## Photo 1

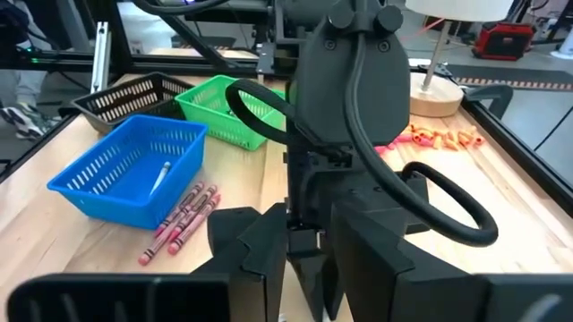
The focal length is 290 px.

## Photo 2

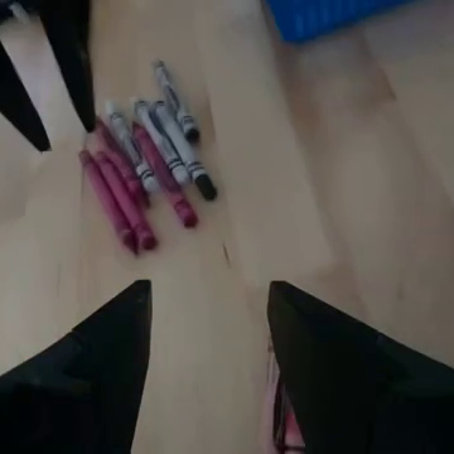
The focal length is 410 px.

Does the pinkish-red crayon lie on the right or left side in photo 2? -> left
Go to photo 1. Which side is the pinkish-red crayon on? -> left
